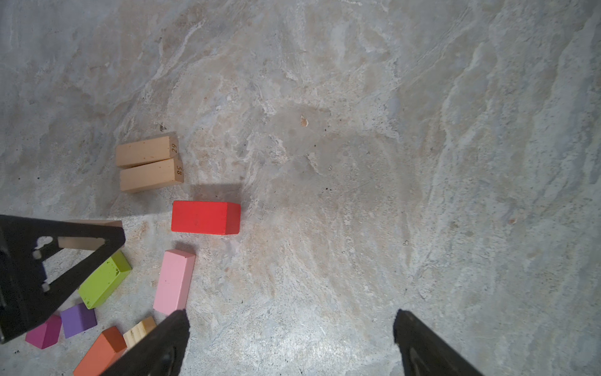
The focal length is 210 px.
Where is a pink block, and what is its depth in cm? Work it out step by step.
Position in the image: (170, 299)
Edges: (159, 279), (189, 285)
Span in the image = sqrt((189 - 159)^2 + (285 - 279)^2) = 31 px
Actual span: about 3.2 cm
Distance = focal length * actual span / span in the image = 210 * 3.2 / 31 = 21.7 cm
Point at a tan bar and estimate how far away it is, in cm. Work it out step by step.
Position in the image: (145, 152)
Edges: (115, 158), (178, 145)
Span in the image = sqrt((178 - 115)^2 + (158 - 145)^2) = 64 px
Actual span: about 7.9 cm
Distance = focal length * actual span / span in the image = 210 * 7.9 / 64 = 25.9 cm
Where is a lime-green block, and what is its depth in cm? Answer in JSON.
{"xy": [103, 281], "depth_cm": 24.4}
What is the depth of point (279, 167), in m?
0.223
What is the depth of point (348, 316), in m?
0.199
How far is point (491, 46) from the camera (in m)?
0.191
